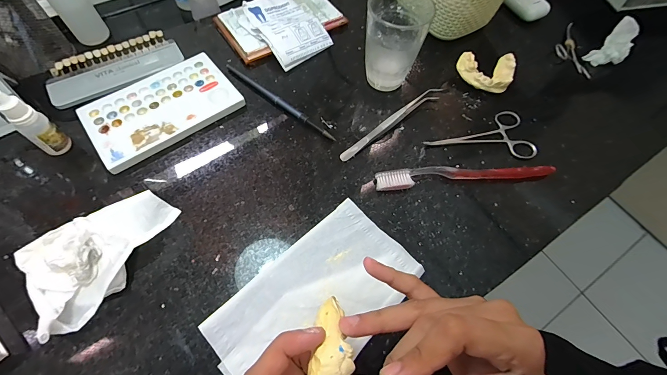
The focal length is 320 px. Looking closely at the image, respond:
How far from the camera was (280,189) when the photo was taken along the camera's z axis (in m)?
0.320

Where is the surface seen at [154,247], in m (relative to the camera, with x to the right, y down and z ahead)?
(-0.164, 0.055, 0.289)

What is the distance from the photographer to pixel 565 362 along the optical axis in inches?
14.70

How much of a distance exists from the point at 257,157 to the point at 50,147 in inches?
7.87

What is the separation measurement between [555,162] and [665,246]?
1.209m

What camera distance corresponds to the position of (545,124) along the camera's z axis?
370mm

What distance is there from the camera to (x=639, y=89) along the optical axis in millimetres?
667

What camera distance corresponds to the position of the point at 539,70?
16.43 inches

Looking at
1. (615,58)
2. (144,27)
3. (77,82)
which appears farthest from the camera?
(144,27)

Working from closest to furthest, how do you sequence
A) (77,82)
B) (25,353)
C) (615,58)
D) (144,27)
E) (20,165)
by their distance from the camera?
(25,353) → (20,165) → (77,82) → (615,58) → (144,27)

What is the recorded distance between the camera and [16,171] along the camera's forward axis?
317 millimetres

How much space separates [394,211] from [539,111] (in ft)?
0.739

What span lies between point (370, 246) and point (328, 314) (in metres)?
0.119

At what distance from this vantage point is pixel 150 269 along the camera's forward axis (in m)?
0.280

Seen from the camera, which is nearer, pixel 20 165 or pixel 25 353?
pixel 25 353

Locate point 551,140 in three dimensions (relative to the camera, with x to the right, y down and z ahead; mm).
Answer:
(248, -54, 360)

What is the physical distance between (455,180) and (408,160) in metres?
0.053

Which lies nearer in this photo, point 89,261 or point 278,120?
point 89,261

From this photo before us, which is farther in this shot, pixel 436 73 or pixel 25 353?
pixel 436 73

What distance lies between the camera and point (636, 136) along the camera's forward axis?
37.8cm

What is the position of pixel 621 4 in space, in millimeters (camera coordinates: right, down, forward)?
(432, -275, 475)

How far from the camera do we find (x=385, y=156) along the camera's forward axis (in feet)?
1.128

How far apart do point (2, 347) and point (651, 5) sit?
2.806 ft
